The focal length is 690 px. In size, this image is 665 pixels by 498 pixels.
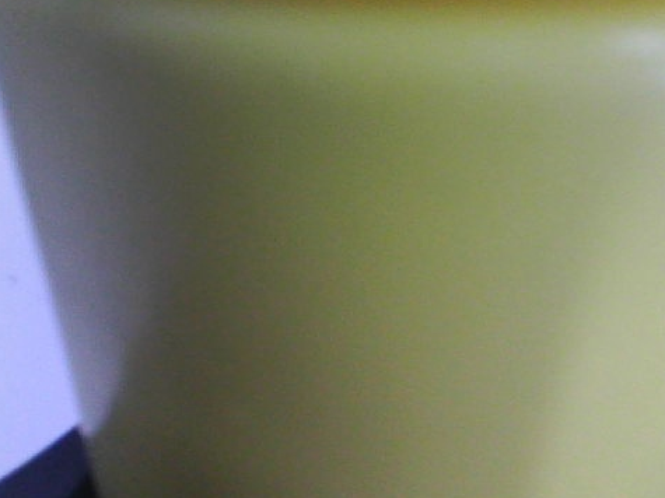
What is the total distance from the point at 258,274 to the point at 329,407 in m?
0.011

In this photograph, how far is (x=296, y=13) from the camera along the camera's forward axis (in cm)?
5.7

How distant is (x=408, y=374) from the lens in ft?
0.163

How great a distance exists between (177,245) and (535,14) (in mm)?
41

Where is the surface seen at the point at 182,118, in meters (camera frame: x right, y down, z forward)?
(-0.011, -0.010, 0.052)

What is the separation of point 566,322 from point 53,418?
352mm

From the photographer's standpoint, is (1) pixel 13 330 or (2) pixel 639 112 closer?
(2) pixel 639 112

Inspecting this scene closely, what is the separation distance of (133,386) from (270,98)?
2.6 cm

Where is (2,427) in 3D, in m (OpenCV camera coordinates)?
(-0.150, 0.081, 0.329)

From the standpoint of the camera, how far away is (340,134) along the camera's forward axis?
0.049 metres

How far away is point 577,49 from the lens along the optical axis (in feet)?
0.219

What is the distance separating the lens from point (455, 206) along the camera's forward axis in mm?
50

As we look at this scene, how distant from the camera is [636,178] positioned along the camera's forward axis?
0.214ft

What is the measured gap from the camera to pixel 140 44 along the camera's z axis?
6.2 centimetres

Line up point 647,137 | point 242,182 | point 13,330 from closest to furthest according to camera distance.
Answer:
point 242,182
point 647,137
point 13,330

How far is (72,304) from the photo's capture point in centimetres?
27.4

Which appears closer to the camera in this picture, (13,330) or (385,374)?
(385,374)

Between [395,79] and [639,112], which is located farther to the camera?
[639,112]

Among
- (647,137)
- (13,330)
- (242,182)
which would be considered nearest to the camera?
(242,182)

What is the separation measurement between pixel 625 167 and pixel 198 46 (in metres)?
0.040

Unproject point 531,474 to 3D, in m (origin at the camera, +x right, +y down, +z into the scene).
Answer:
(0.022, 0.025, 0.076)

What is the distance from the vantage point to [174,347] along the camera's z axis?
0.178ft
